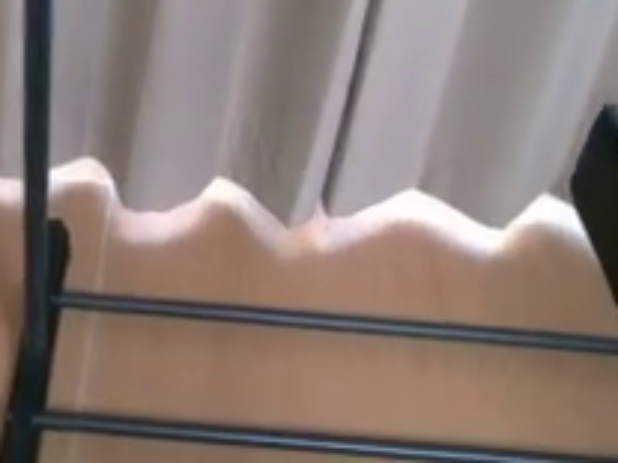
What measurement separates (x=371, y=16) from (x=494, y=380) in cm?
42.9

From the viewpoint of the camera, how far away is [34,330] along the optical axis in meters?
0.987

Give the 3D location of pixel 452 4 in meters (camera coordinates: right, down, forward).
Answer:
(0.150, -0.247, 1.084)

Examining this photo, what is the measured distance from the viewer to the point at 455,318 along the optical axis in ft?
3.962

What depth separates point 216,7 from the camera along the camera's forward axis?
41.06 inches

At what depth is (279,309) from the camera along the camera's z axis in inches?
45.60

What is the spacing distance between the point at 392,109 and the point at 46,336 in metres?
0.473

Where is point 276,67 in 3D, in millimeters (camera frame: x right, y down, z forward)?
(-40, -188, 1115)

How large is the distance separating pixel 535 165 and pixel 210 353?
18.19 inches

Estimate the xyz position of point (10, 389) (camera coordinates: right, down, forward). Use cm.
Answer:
(-30.9, 16.4, 98.4)

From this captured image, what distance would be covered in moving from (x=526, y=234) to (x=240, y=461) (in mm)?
540

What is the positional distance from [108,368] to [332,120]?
0.377 meters

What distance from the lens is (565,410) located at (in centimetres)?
113.4

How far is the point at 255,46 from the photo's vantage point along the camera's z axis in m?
1.108

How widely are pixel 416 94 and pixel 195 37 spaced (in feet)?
0.890

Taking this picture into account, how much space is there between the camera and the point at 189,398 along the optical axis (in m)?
1.049

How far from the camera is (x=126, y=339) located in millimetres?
1095

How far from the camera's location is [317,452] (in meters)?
1.030
